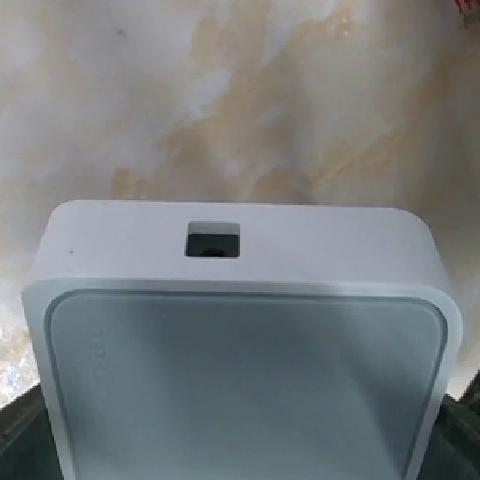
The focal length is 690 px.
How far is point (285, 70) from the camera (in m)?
0.16
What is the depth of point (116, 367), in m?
0.11
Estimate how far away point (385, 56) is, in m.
0.17
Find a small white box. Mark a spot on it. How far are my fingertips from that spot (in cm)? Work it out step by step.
Where the fingertips would meet: pixel (238, 402), depth ≈ 14.9 cm
Small white box: pixel (243, 325), depth ≈ 10.6 cm
Forward = object depth - fingertip depth = 10.6 - 14.9 = -4.3 cm
Right of the fingertips ≈ 0.1 cm
Down from the fingertips ≈ -1.7 cm
Straight-line distance = √(forward² + right² + down²) = √((-4.3)² + 0.1² + (-1.7)²) = 4.6 cm
